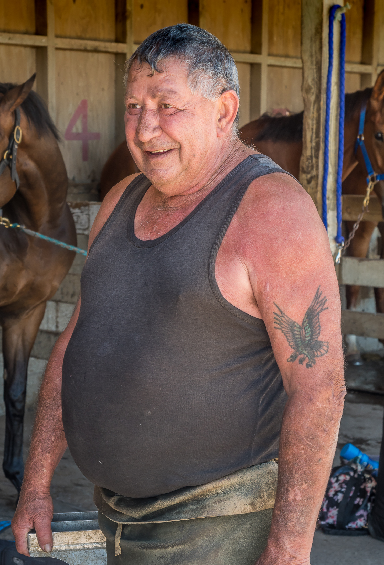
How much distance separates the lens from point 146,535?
1.46 meters

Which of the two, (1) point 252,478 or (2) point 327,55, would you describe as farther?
(2) point 327,55

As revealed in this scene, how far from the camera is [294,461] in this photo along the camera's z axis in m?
1.25

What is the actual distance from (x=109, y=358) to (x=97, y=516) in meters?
0.66

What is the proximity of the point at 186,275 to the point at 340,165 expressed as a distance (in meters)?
1.97

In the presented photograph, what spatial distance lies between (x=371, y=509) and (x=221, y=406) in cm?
195

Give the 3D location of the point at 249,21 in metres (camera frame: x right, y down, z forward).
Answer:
(0.56, -2.51, 5.89)

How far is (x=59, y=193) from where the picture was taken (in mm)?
3531

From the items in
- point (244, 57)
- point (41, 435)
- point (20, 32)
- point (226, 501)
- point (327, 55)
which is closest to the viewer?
point (226, 501)

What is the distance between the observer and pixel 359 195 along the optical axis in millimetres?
4371

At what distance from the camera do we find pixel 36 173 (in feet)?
10.9

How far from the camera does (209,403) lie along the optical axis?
1342 millimetres

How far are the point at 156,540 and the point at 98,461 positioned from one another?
229 millimetres

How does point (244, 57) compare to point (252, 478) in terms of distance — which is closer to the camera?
point (252, 478)

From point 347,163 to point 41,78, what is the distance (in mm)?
2408

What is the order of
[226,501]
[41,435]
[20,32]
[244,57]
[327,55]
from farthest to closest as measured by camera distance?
1. [244,57]
2. [20,32]
3. [327,55]
4. [41,435]
5. [226,501]

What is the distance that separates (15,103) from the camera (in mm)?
3002

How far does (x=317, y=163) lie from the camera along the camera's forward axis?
3.09 m

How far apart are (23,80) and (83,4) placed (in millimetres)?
803

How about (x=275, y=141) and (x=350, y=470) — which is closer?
(x=350, y=470)

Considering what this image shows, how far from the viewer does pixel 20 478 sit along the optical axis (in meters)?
3.36

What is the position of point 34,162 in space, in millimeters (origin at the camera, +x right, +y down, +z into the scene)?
(-846, -644, 3295)

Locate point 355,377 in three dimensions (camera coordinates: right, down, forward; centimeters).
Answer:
(148, 86, 555)
